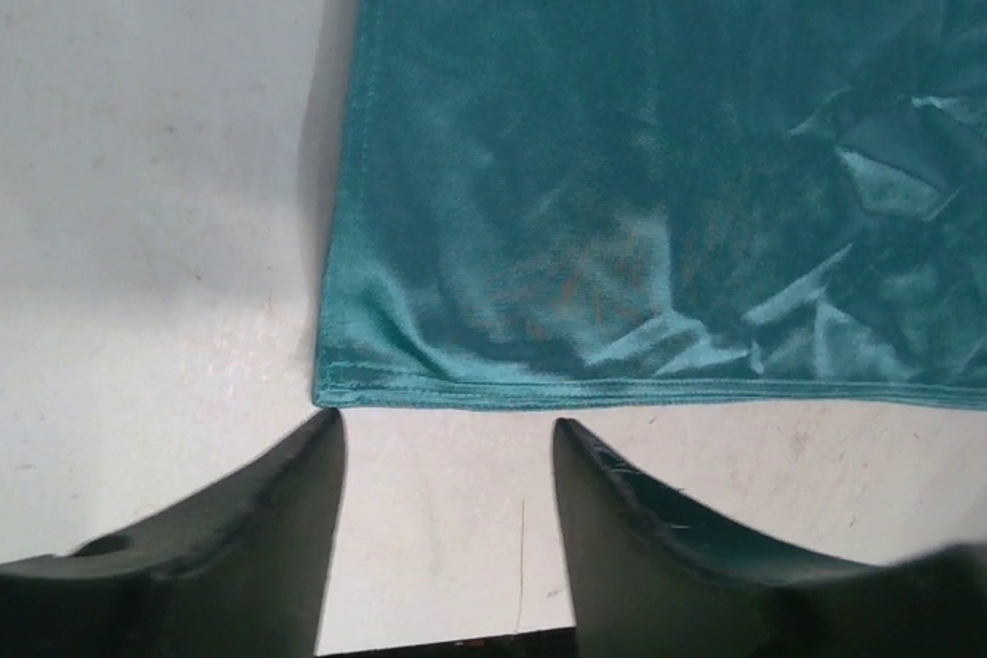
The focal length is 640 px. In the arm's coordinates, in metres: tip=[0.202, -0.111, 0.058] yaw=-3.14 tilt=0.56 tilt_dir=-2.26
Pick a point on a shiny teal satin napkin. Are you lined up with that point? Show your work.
Shiny teal satin napkin: at (697, 199)
Spot straight below the gripper: (382, 349)
Error right in the image ≈ 0.110 m
Error up in the image ≈ 0.037 m
Image right, in the arm's axes = (cos(yaw), sin(yaw)) = (cos(-3.14), sin(-3.14)) = (-1.000, -0.002)
Image up, in the arm's axes = (-sin(yaw), cos(yaw)) = (0.002, -1.000)
Move = error right × image right + error up × image up = 0.110 × (-1.000, -0.002) + 0.037 × (0.002, -1.000) = (-0.110, -0.037) m
Target = tip + move = (0.202, -0.111) + (-0.110, -0.037) = (0.092, -0.148) m
Length of the move = √((-0.110)² + (-0.037)²) = 0.116 m
Lined up (within 0.02 m)? 0.116 ≥ 0.02, so no
